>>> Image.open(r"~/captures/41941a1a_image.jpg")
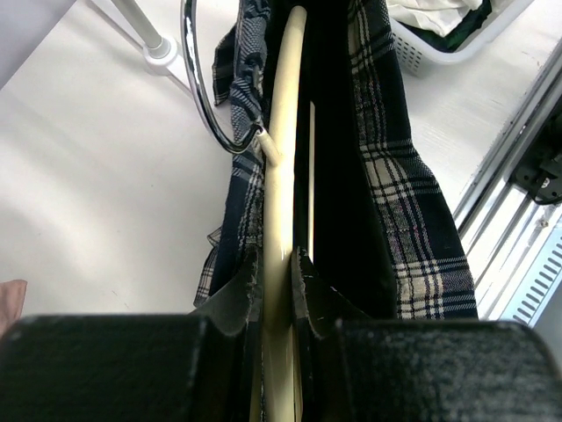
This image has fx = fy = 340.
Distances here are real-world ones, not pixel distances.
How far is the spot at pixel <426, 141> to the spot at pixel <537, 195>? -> Roughly 0.16 m.
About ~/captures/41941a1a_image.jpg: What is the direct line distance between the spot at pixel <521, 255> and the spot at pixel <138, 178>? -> Roughly 0.54 m.
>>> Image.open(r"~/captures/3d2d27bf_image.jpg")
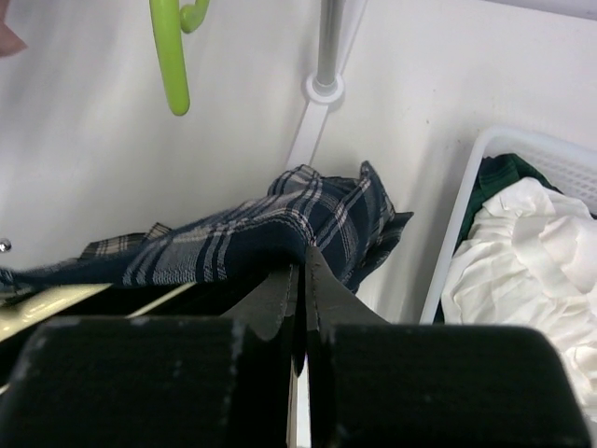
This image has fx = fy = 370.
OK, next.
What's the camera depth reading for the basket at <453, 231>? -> Roughly 0.37 m.
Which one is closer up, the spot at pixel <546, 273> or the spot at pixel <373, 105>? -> The spot at pixel <546, 273>.
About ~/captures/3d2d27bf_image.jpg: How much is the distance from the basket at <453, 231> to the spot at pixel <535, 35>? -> Roughly 0.29 m.
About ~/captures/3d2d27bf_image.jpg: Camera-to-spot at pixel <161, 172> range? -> Roughly 0.45 m.
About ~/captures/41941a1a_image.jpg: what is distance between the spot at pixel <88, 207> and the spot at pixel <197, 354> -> Roughly 0.55 m.
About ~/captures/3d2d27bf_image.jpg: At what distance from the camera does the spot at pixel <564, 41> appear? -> Roughly 0.47 m.
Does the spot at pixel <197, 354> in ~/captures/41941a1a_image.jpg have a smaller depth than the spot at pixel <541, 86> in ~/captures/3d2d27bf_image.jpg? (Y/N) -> Y.
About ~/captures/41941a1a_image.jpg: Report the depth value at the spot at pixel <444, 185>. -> Roughly 0.47 m.
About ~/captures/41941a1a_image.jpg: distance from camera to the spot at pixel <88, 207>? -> Roughly 0.51 m.
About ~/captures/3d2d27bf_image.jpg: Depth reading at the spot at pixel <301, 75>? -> Roughly 0.46 m.
